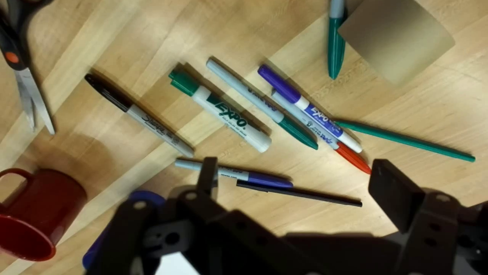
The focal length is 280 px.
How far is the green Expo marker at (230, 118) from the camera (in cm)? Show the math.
Actual size: about 12.1 cm
Edge pixels: (170, 72), (268, 146)
Apparent size = sqrt((268 - 170)^2 + (146 - 72)^2) = 123 px
Depth = focal length * actual size / apparent size = 280 * 12.1 / 123 = 27.5 cm
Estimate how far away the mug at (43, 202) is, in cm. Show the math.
Actual size: about 11.5 cm
Edge pixels: (43, 169), (43, 260)
Apparent size = 260 - 169 = 91 px
Depth = focal length * actual size / apparent size = 280 * 11.5 / 91 = 35.4 cm
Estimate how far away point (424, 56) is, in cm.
18.1
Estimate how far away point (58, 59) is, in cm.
28.0
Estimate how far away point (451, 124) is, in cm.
26.7
